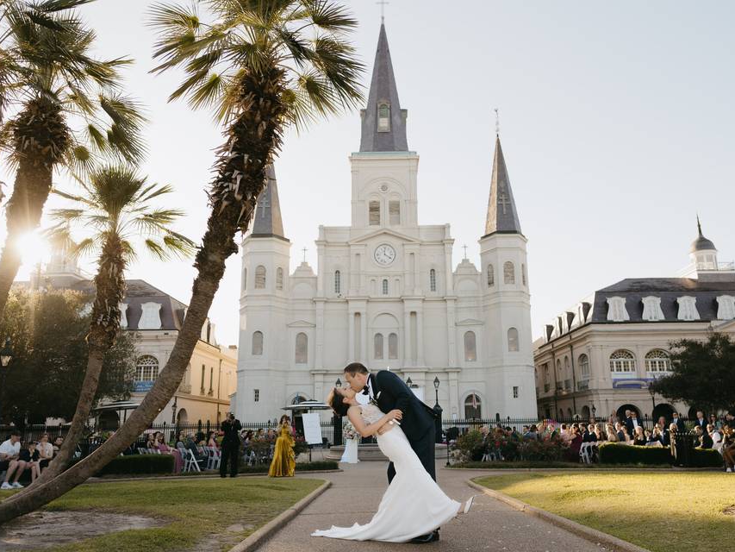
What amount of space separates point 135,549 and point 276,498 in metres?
4.61

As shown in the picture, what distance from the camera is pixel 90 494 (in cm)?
1175

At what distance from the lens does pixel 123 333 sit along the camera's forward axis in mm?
39820

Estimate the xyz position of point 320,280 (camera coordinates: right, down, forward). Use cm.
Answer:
(-361, 36, 4929)

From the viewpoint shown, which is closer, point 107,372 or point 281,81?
point 281,81

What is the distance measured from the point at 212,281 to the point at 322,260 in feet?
133

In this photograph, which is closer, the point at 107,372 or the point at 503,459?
the point at 503,459

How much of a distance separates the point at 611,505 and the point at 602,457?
33.3 ft

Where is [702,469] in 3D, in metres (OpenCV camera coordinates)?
(8.88, 5.13, 16.93)

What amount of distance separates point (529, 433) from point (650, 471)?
514cm

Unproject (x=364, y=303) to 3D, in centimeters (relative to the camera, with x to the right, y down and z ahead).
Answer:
(-19, 204, 4835)

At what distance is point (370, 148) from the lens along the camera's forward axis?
53316 mm

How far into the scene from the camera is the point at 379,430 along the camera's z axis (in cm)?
698

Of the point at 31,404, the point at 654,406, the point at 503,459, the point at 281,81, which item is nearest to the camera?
the point at 281,81

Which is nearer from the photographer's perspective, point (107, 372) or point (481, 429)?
point (481, 429)

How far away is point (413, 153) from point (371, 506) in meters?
44.1

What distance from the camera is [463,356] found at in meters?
48.0

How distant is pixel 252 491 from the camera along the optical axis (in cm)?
1179

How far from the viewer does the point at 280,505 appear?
32.5 ft

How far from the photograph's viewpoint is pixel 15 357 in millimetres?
29396

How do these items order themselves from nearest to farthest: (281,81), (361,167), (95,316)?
(281,81)
(95,316)
(361,167)

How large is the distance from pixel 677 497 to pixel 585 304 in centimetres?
4431

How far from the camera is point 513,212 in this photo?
49224 millimetres
